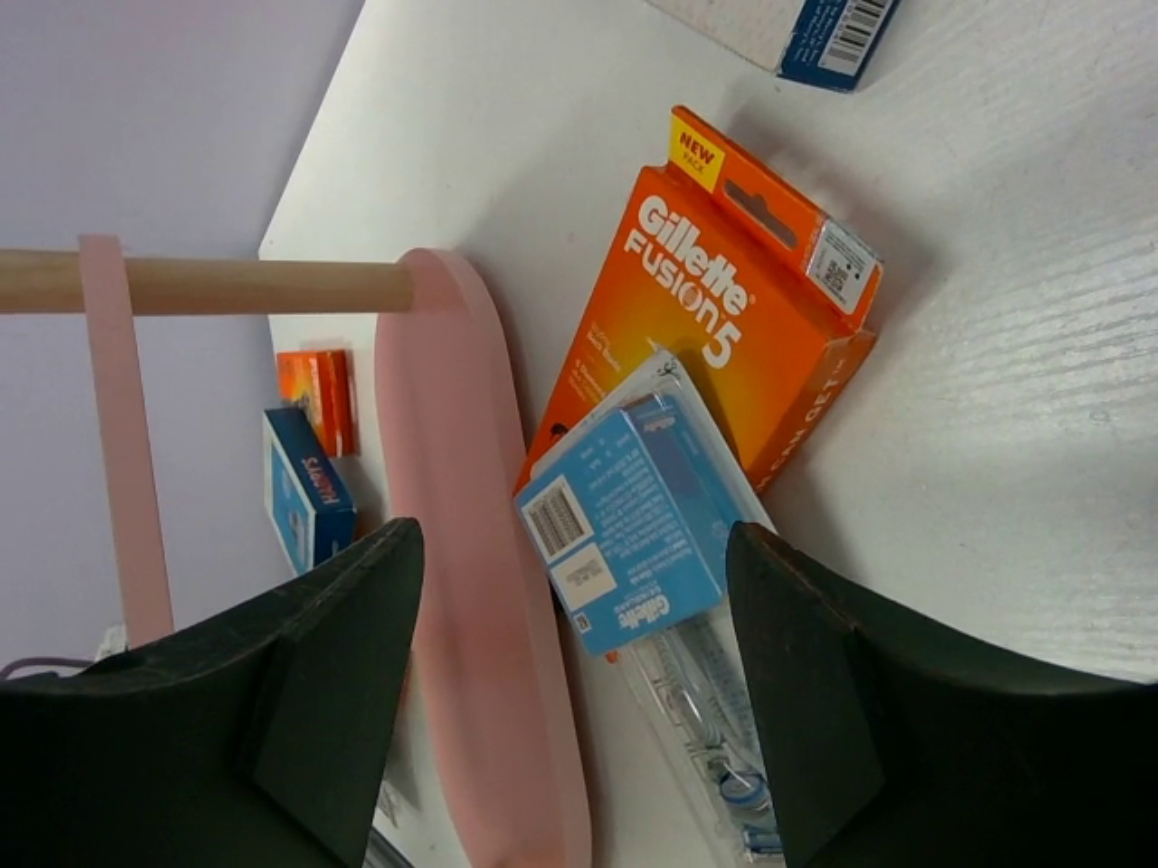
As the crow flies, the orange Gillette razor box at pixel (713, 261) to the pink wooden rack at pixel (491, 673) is 11 inches.
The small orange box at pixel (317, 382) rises 1 inch from the table.
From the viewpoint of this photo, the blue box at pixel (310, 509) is 24 inches away.
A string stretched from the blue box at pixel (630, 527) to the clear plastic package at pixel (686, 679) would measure 2 inches.
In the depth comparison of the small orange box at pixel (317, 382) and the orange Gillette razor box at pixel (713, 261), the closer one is the orange Gillette razor box.
